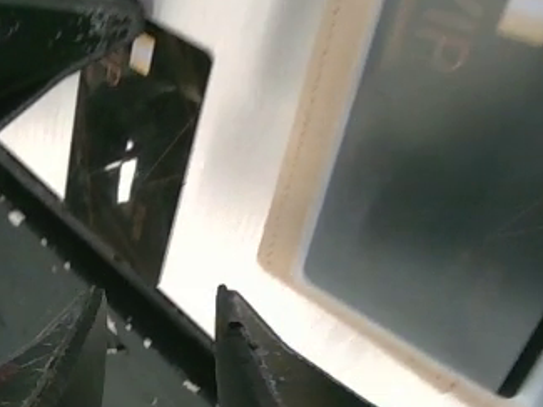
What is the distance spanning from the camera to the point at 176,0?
0.178m

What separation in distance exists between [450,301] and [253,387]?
2.65 inches

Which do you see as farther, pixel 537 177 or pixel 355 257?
pixel 355 257

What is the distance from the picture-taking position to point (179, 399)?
0.227 metres

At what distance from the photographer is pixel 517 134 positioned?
127mm

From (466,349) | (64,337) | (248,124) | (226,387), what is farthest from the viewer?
(248,124)

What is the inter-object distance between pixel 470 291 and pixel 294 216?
4.8 cm

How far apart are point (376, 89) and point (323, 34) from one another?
2.0 cm

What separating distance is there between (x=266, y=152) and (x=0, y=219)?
0.504 feet

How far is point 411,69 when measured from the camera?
13.6 cm

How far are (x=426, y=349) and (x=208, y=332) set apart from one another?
3.08 inches

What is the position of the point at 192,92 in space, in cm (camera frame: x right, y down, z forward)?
(-2.2, -3.1, 18.4)

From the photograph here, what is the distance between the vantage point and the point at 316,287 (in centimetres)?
17.1

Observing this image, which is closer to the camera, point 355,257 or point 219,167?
point 355,257

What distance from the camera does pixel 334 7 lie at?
0.147m

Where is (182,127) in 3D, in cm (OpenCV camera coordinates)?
(-2.6, -2.2, 19.0)

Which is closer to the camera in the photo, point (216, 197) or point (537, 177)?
point (537, 177)

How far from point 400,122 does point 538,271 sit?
3.9 cm

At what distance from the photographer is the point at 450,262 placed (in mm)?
143

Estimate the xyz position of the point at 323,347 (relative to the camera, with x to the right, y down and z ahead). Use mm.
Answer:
(14, 39, 181)

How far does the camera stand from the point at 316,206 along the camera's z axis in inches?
6.40

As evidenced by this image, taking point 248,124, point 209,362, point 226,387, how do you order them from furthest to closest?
point 209,362 > point 248,124 > point 226,387

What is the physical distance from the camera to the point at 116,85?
0.667 ft
